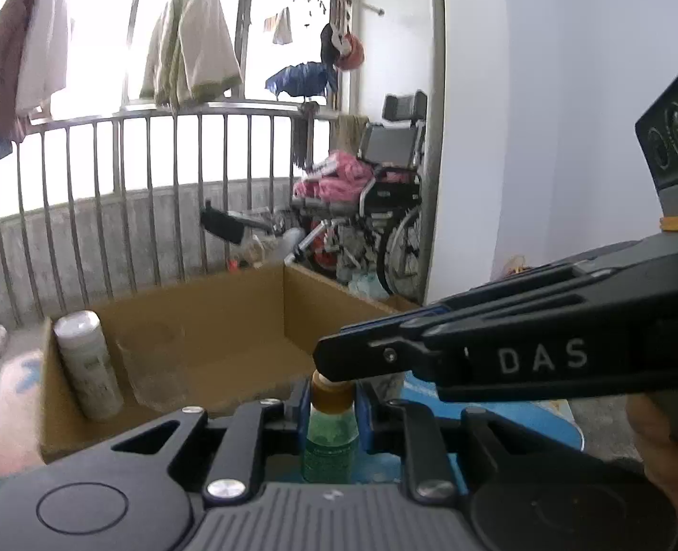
camera to the cardboard box at pixel [291, 305] distance pls

Approximately 0.46 m

Let me know the depth of the spot at [545, 127].

Approximately 1.17 m

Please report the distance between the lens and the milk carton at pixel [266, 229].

Not in frame

Quick one: depth of the spot at [520, 240]?

Approximately 1.25 m

